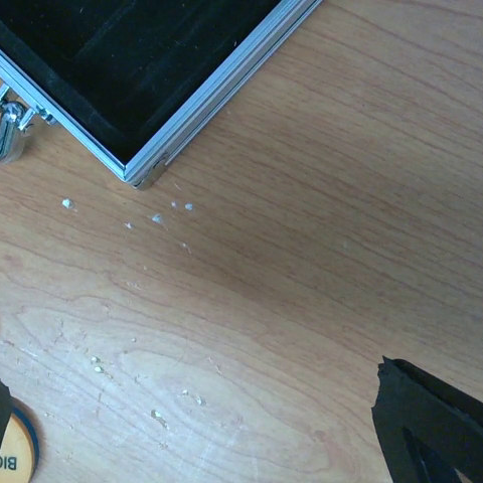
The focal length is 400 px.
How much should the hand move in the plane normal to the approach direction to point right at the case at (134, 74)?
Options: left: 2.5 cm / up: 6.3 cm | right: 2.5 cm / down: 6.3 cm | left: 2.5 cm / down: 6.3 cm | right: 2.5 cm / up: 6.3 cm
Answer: left: 2.5 cm / up: 6.3 cm
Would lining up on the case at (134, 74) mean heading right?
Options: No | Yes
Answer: No
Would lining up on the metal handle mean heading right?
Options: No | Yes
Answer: No
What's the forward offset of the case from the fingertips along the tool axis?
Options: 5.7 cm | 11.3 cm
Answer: 11.3 cm
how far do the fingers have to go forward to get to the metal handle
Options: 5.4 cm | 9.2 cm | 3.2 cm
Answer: 9.2 cm
